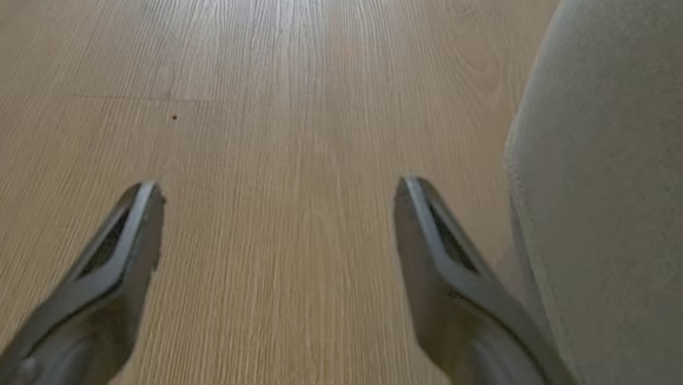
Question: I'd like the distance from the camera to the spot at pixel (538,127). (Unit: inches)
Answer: ~13.5 inches

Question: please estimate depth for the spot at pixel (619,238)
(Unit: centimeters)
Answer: ~26.3 centimeters

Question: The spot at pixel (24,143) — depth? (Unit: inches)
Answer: ~20.2 inches

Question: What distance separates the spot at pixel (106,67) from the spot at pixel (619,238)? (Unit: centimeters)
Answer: ~51.1 centimeters

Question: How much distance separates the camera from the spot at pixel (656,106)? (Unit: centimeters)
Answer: ~24.1 centimeters

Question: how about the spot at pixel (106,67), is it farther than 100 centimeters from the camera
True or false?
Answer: false

